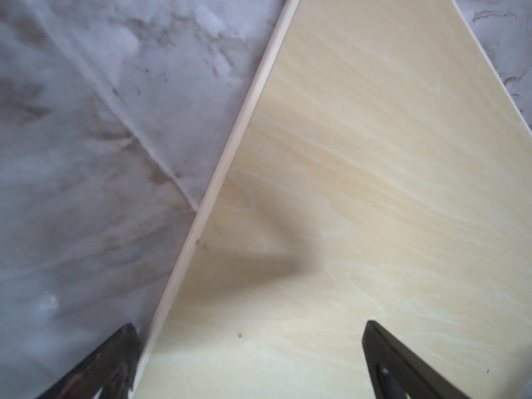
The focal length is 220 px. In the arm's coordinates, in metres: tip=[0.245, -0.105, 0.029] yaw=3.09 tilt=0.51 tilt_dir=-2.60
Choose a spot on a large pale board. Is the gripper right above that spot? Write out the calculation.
Large pale board: at (393, 210)
Where the gripper would land: (236, 310)
Error right in the picture ≈ 0.105 m
Error up in the picture ≈ 0.037 m
Picture right, in the arm's axes = (cos(yaw), sin(yaw)) = (cos(3.09), sin(3.09)) = (-0.999, 0.052)
Picture up, in the arm's axes = (-sin(yaw), cos(yaw)) = (-0.052, -0.999)
Move = error right × picture right + error up × picture up = 0.105 × (-0.999, 0.052) + 0.037 × (-0.052, -0.999) = (-0.107, -0.032) m
Target = tip + move = (0.245, -0.105) + (-0.107, -0.032) = (0.138, -0.137) m
Distance to move = √((-0.107)² + (-0.032)²) = 0.112 m
Lined up (within 0.02 m)? 0.112 ≥ 0.02, so no
